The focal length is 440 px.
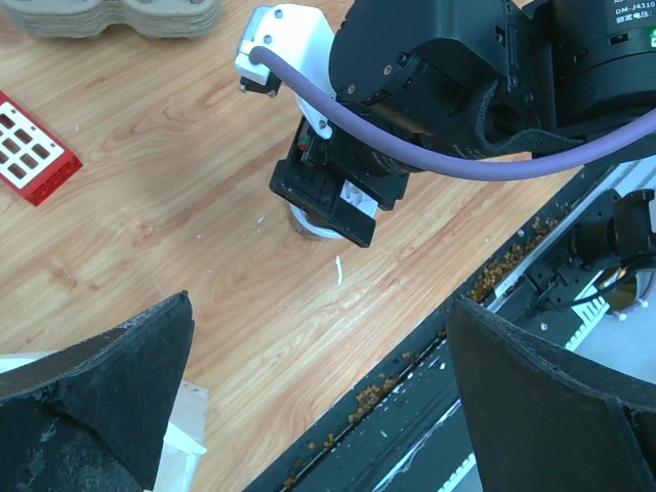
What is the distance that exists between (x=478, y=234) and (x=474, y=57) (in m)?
0.415

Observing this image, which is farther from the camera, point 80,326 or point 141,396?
point 80,326

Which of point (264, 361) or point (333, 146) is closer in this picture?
point (333, 146)

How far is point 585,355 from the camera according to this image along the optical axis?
22.67 inches

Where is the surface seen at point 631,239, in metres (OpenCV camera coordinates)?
(0.336, -0.007, 0.489)

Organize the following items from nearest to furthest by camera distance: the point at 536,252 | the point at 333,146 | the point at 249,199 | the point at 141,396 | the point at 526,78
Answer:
1. the point at 141,396
2. the point at 526,78
3. the point at 333,146
4. the point at 249,199
5. the point at 536,252

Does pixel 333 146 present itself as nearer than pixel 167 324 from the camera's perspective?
No

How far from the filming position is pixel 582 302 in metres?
0.587

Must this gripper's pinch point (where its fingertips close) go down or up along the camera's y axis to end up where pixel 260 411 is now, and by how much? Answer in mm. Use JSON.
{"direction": "down", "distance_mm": 156}

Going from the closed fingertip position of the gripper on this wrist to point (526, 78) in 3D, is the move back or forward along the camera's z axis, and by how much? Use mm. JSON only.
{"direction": "forward", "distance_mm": 56}

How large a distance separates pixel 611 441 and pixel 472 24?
16.6 cm

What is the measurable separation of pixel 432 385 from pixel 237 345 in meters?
0.230

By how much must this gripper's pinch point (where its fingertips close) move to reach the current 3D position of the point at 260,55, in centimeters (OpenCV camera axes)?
(-3.4, -12.4, 9.5)

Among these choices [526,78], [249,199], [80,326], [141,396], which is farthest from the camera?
[249,199]

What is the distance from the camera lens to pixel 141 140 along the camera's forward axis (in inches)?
19.17

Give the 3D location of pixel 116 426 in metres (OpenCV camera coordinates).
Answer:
(-0.045, 0.038, 0.092)

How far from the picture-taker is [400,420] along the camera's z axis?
500 mm

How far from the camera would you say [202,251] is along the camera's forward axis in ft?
1.579

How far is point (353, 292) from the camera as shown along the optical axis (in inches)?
20.27

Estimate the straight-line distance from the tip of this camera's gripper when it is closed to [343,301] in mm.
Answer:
364

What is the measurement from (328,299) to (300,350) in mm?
64

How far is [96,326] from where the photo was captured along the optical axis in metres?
0.442

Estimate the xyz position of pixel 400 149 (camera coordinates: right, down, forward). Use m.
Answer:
(0.031, -0.042, 0.192)

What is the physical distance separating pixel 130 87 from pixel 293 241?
9.91 inches

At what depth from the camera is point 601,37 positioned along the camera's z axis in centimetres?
18.9

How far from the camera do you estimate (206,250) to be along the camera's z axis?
48.2 cm

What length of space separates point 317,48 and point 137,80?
0.321 meters
